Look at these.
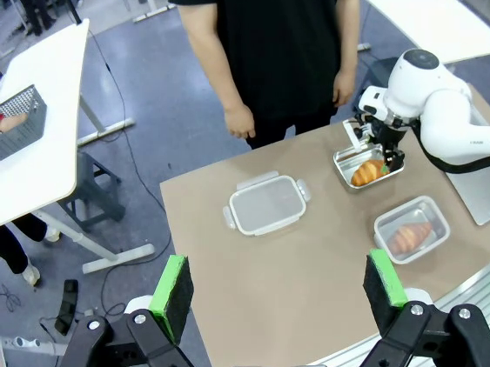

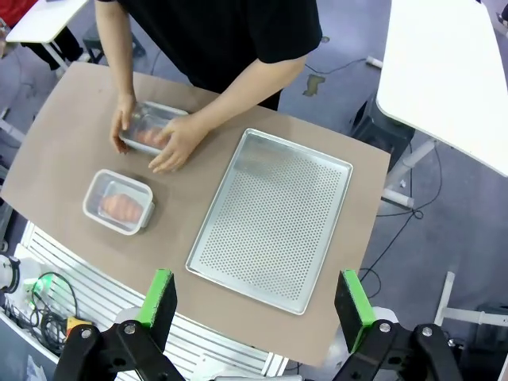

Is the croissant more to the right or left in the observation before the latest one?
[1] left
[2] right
[2]
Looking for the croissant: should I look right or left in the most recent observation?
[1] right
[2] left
[2]
